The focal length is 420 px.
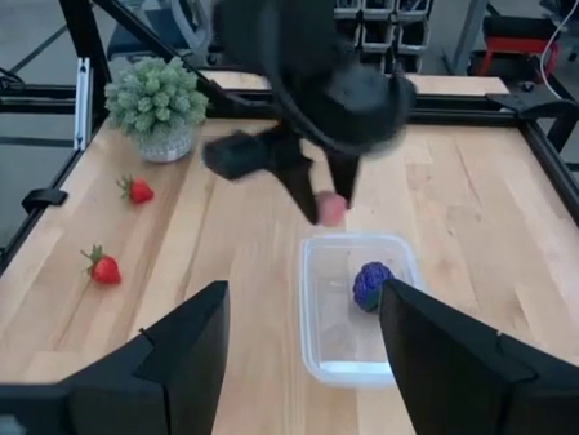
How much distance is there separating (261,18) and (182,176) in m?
0.436

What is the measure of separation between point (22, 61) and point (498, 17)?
10.222ft

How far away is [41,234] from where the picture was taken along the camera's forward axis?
0.535 meters

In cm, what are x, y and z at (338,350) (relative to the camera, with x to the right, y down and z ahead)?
(5.0, 13.6, 42.8)

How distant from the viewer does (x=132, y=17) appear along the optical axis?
0.634 meters

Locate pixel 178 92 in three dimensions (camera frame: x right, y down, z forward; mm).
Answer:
(-157, -177, 585)

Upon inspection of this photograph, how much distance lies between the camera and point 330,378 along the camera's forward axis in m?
0.405

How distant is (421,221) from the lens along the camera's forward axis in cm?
56.6

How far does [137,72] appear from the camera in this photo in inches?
22.51

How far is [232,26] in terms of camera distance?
22.6 centimetres

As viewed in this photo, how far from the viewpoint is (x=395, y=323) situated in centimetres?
9.6

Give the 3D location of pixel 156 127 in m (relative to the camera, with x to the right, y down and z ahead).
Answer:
(-0.187, -0.127, 0.580)

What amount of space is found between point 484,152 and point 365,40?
1.808 m

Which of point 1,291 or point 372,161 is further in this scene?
point 372,161

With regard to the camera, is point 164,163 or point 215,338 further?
point 164,163

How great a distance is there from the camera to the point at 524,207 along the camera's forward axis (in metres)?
0.591

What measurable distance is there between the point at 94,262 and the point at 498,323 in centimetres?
45.2

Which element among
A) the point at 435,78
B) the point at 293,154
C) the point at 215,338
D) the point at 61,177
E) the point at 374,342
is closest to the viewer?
the point at 215,338

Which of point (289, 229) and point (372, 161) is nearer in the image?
point (289, 229)

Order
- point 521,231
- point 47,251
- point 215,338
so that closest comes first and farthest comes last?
1. point 215,338
2. point 47,251
3. point 521,231

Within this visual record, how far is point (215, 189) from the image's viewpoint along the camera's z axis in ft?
1.989

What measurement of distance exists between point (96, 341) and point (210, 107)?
0.450 m

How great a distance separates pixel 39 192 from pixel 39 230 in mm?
73
